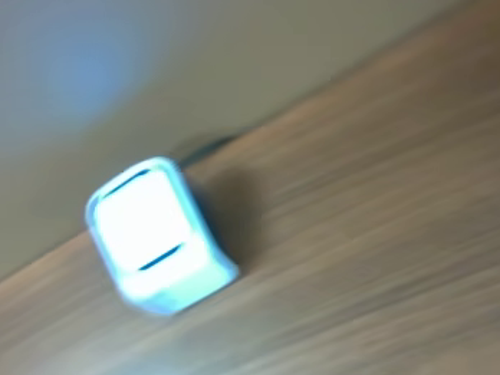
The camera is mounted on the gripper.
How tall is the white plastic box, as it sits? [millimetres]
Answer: approx. 88 mm
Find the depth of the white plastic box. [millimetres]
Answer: approx. 421 mm
